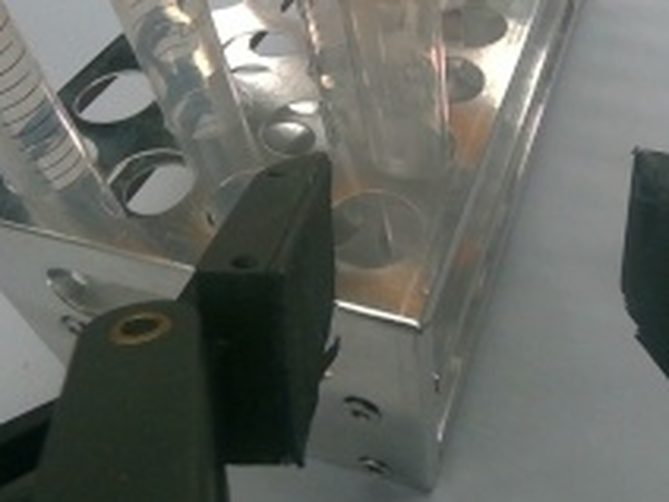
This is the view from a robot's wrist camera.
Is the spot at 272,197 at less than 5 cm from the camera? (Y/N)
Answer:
N
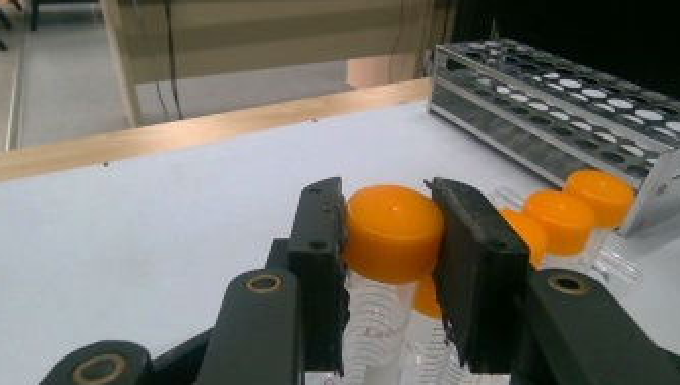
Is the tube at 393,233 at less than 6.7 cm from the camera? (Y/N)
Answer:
N
